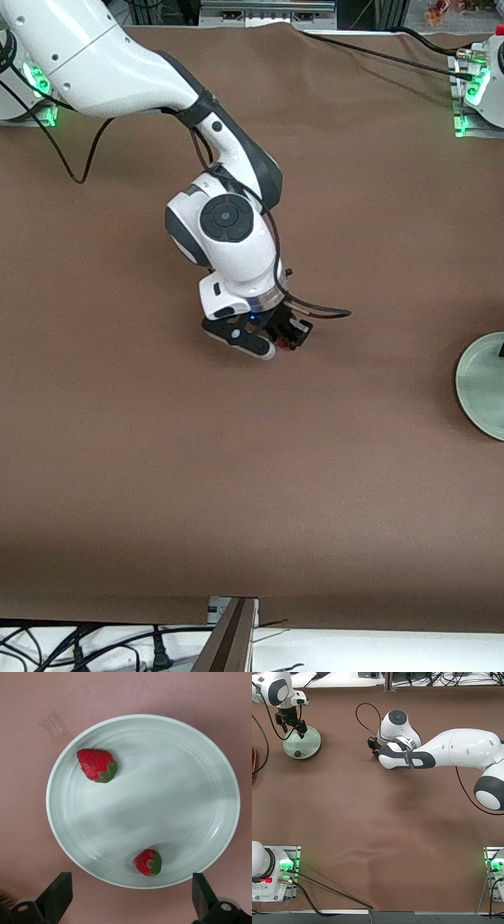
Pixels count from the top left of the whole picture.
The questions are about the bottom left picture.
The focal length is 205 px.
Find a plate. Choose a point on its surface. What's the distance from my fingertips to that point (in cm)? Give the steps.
Where the fingertips would meet: at (133, 877), depth ≈ 16.4 cm
Plate: at (196, 776), depth ≈ 21.6 cm
Ahead = object depth − fingertip depth = 21.6 − 16.4 = 5.2 cm
Right of the fingertips ≈ 6.4 cm
Down from the fingertips ≈ -8.7 cm
Distance = √(ahead² + right² + down²) = √(5.2² + 6.4² + (-8.7)²) = 12.0 cm
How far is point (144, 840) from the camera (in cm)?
24.8
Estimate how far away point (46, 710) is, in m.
0.199
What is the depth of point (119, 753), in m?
0.210
